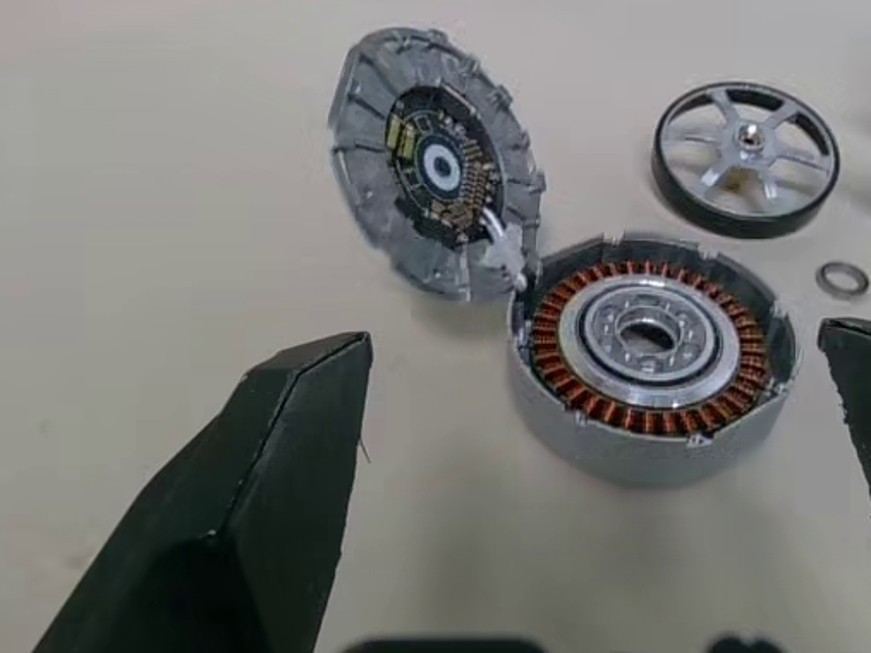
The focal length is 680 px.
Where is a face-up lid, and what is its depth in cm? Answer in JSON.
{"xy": [435, 167], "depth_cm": 19.3}
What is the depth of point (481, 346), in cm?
22.4
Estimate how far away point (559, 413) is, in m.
0.181
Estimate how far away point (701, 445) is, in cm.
17.2
